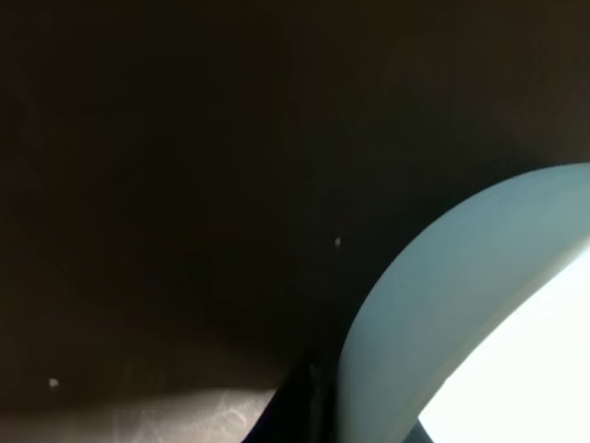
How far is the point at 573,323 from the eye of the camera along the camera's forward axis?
0.099 meters

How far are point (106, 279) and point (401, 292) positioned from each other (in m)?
0.051

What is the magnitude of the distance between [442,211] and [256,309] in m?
0.042

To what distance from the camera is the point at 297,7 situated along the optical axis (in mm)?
76

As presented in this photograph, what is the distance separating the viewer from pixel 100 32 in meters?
0.071

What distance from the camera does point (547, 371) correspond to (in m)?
0.102

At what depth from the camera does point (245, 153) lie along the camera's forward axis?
81mm

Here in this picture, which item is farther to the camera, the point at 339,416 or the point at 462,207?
the point at 462,207

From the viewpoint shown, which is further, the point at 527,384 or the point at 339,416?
the point at 527,384

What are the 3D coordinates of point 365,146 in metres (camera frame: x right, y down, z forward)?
(0.013, -0.014, 0.085)

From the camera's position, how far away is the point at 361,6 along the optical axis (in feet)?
0.255

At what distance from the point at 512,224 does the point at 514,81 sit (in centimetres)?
3.3

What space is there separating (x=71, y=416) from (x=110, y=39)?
0.066m

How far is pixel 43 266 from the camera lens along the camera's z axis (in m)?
0.080

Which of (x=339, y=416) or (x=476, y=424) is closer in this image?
(x=339, y=416)

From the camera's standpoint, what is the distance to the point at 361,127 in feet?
0.276

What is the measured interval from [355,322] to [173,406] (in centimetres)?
3.9

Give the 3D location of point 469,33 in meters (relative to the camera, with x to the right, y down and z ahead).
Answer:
(0.032, -0.035, 0.083)

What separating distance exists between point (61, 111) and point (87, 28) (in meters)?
0.013

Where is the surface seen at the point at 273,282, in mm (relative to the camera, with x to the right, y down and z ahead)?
(-4, 11, 90)

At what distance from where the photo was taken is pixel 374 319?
3.36 inches
